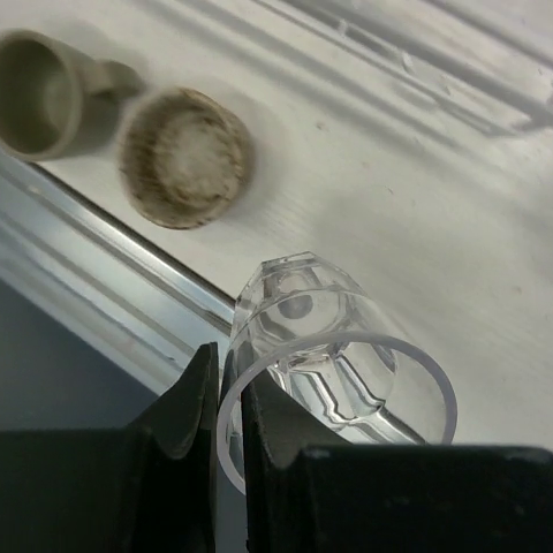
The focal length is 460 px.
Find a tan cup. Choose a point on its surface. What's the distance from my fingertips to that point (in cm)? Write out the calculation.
Where the fingertips would meet: at (229, 338), depth ≈ 14.9 cm
Tan cup: at (46, 97), depth ≈ 27.7 cm
Ahead = object depth - fingertip depth = 27.7 - 14.9 = 12.8 cm
Right of the fingertips ≈ -11.4 cm
Down from the fingertips ≈ -13.3 cm
Straight-line distance = sqrt(ahead^2 + right^2 + down^2) = sqrt(12.8^2 + (-11.4)^2 + (-13.3)^2) = 21.7 cm
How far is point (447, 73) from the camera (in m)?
0.223
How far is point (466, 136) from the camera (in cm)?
22.8
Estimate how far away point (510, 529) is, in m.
0.030
